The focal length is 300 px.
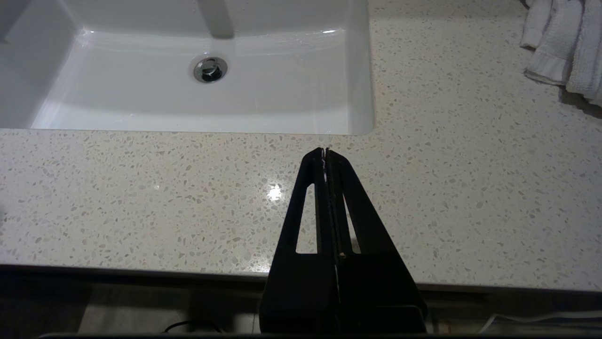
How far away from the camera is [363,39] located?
1.084ft

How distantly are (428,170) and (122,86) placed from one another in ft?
1.55

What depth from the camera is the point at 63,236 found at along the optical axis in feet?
0.72

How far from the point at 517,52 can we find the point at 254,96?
0.32 meters

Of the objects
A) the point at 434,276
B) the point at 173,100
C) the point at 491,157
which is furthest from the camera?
the point at 173,100

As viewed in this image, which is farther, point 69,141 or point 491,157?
point 69,141

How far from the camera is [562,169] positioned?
0.21 meters

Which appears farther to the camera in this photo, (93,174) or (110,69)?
(110,69)

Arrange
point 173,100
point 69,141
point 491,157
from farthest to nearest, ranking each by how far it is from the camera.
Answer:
point 173,100 → point 69,141 → point 491,157

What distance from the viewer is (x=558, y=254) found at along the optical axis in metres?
0.19

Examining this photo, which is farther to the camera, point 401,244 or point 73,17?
point 73,17

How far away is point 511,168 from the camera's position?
217 millimetres

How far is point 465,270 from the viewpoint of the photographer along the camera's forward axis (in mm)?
184

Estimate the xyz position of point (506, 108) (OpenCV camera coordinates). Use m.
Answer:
(0.166, -0.051, 0.245)

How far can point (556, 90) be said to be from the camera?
253 millimetres

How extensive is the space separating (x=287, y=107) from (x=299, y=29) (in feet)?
0.48

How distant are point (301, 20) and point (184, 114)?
23.0cm

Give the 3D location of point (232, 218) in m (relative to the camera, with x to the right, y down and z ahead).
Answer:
(-0.050, 0.034, 0.213)

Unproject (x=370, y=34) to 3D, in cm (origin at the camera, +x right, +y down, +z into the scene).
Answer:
(6.8, -13.6, 30.3)

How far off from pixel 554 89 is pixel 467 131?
0.09m

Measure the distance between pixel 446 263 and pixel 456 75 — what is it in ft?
0.56

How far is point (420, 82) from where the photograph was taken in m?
0.27

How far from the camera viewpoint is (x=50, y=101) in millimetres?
448
